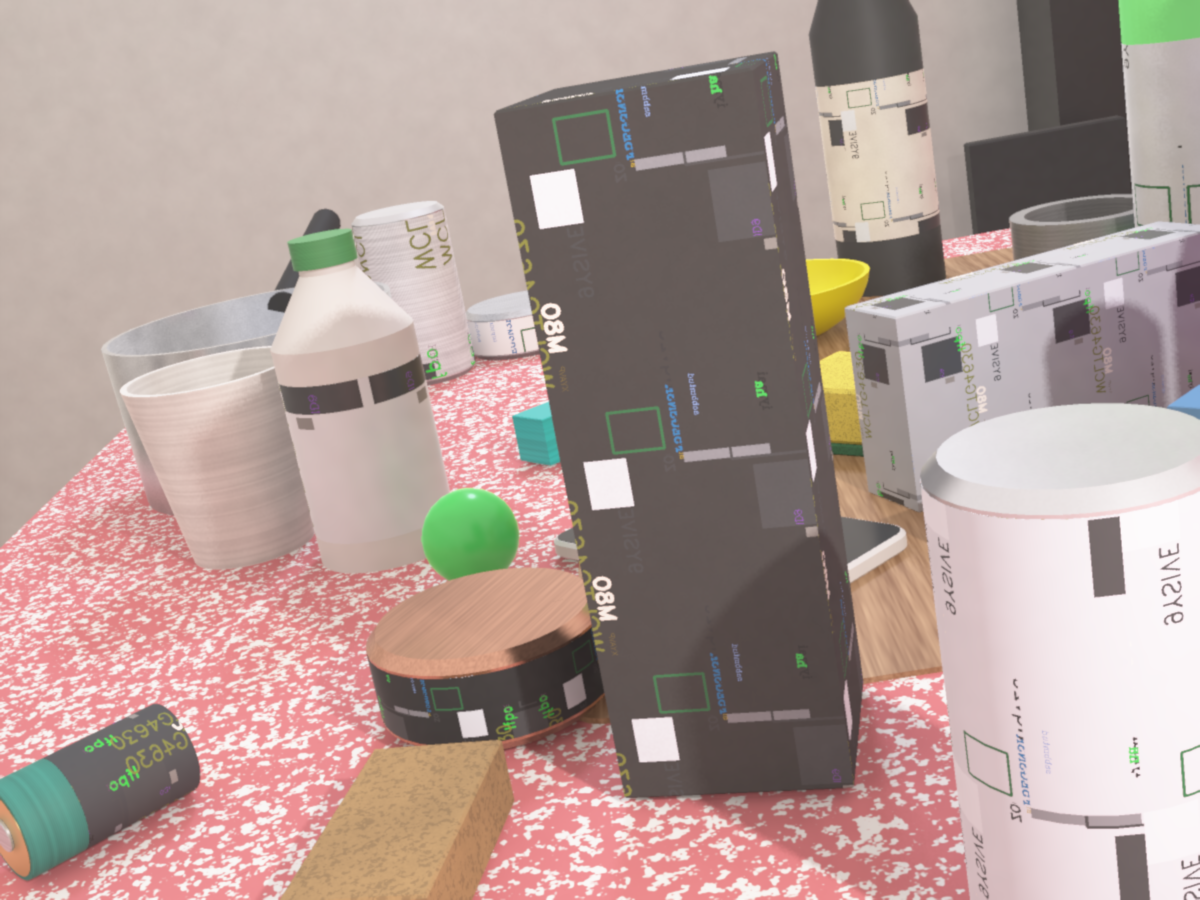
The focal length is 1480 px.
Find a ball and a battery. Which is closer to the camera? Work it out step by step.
Ball: pixel (470, 534), depth ≈ 62.8 cm
Battery: pixel (94, 789), depth ≈ 47.2 cm
Compare the depths: 47.2 < 62.8
Closer to the camera: battery
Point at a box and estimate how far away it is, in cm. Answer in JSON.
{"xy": [1024, 344], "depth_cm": 63.9}
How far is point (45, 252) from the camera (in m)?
3.219
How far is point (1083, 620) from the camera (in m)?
0.304
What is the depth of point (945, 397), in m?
0.628
